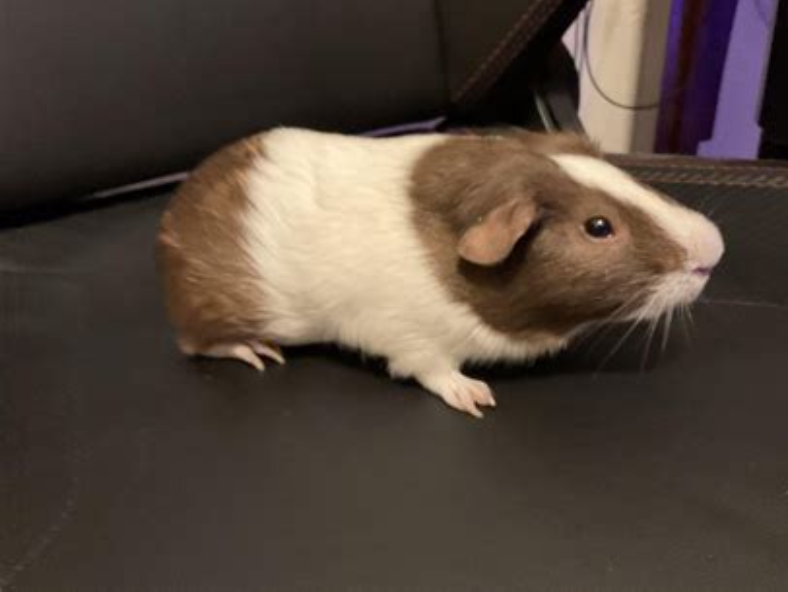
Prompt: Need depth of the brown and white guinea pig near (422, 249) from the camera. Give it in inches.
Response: Roughly 20.4 in.

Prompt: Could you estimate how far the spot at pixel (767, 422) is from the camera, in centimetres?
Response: Roughly 51.7 cm.

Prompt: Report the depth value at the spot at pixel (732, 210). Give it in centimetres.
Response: Roughly 61.7 cm.

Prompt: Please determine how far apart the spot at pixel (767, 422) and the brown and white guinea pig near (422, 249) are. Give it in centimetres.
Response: Roughly 14.6 cm.

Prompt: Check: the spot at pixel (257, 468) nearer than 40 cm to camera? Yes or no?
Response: No.

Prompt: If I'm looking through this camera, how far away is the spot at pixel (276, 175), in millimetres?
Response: Roughly 547 mm.

